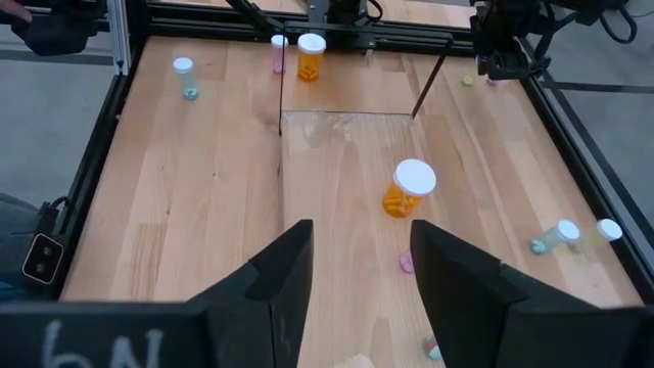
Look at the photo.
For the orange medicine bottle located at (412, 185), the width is 41 millimetres.
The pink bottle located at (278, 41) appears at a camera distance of 537 millimetres.
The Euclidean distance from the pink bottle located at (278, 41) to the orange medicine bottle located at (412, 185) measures 339 millimetres.
